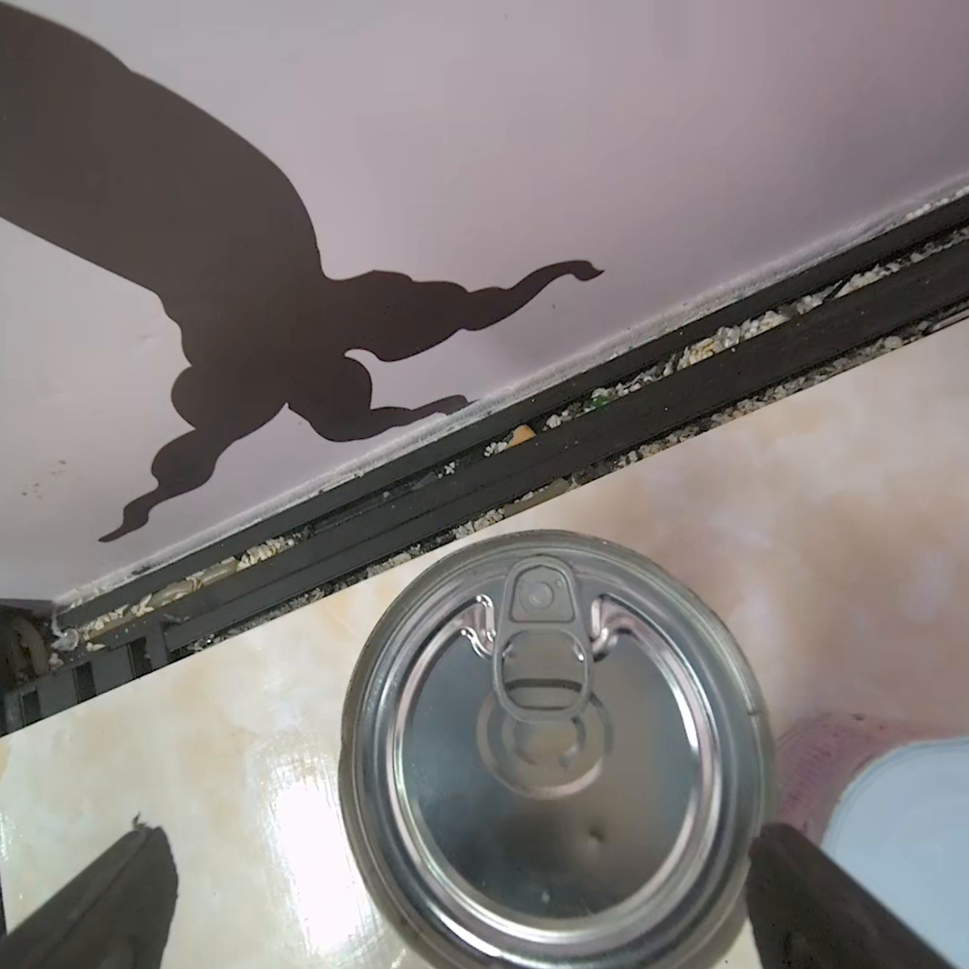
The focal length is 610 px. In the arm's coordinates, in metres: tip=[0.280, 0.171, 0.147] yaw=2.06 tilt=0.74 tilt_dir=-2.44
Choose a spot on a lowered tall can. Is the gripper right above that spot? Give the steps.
Lowered tall can: at (561, 801)
Spot straight below the gripper: (476, 825)
Offset right in the picture ≈ 0.018 m
Offset up in the picture ≈ 0.005 m
Picture right, in the arm's axes = (cos(yaw), sin(yaw)) = (cos(2.06), sin(2.06)) = (-0.470, 0.883)
Picture up, in the arm's axes = (-sin(yaw), cos(yaw)) = (-0.883, -0.470)
Move = offset right * picture right + offset up * picture up = 0.018 * (-0.470, 0.883) + 0.005 * (-0.883, -0.470) = (-0.013, 0.014) m
Target = tip + move = (0.280, 0.171) + (-0.013, 0.014) = (0.267, 0.185) m
Length of the move = sqrt((-0.013)^2 + 0.014^2) = 0.019 m
Lined up (within 0.02 m)? 0.019 < 0.02, so yes
